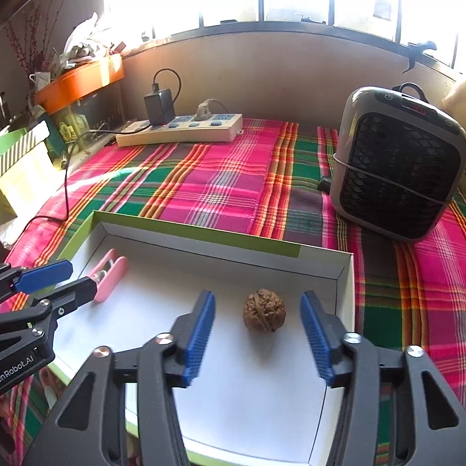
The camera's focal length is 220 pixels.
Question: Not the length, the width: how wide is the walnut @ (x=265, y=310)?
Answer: 27 mm

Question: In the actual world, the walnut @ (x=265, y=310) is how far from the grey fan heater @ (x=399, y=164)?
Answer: 148 mm

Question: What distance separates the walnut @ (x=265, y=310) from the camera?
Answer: 130 mm

